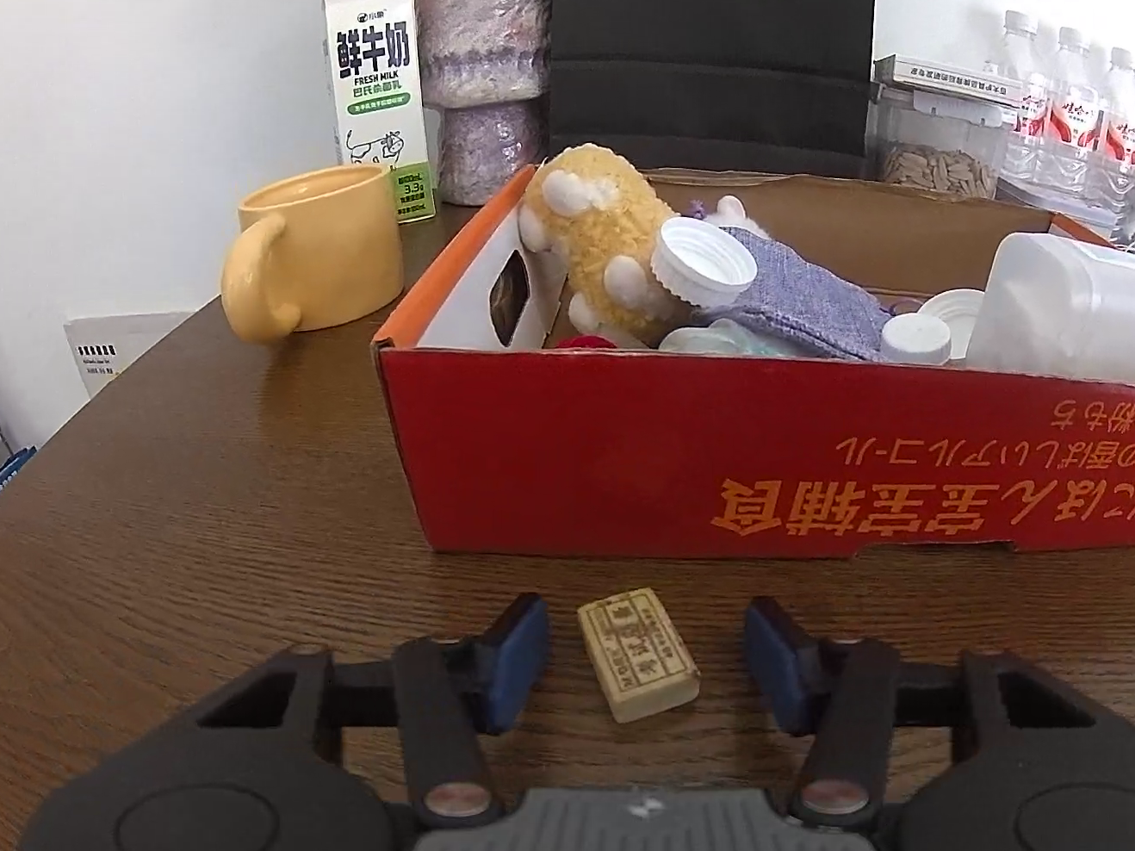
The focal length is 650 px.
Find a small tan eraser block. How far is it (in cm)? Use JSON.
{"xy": [640, 654], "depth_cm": 15.1}
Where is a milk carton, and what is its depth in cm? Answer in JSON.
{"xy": [377, 85], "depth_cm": 41.5}
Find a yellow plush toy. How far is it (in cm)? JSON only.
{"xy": [597, 245], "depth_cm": 26.2}
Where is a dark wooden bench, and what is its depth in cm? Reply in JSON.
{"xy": [179, 499], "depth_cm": 20.8}
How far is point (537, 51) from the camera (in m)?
0.452
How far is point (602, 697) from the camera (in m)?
0.154
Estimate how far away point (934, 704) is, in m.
0.092
